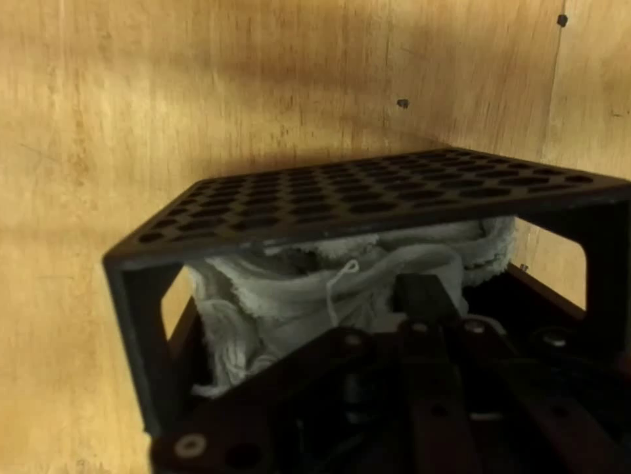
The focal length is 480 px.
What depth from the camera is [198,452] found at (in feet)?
0.274

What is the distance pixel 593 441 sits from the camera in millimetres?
76

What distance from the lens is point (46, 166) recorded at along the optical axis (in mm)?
239

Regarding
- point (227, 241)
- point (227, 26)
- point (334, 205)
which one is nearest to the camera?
point (227, 241)

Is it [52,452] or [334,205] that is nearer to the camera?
[334,205]

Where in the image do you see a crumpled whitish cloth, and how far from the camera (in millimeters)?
(297, 293), 177 millimeters

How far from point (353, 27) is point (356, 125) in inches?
1.79

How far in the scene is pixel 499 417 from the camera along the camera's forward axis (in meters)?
0.097

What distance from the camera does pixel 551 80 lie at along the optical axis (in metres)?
0.243

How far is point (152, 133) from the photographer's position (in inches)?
9.37

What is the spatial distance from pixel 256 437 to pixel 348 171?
13.9 cm

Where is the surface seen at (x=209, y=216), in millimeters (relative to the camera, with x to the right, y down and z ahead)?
(-33, -6, 151)

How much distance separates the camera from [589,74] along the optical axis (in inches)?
9.58

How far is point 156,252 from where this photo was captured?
0.384 feet

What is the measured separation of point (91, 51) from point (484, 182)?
188mm

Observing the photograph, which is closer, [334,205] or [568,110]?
[334,205]

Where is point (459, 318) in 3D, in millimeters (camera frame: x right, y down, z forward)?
(41, 23, 135)

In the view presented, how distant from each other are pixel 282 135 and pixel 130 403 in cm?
17.0
